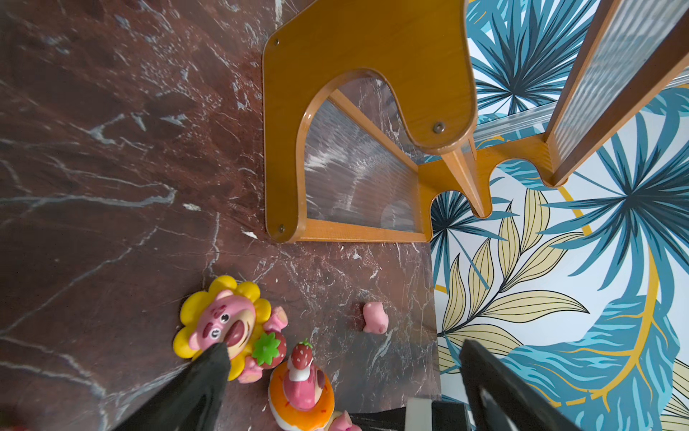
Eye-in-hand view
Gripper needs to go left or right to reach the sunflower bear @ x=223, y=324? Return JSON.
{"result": "left"}
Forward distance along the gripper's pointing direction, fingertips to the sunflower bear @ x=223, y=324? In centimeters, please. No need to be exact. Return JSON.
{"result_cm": 4}
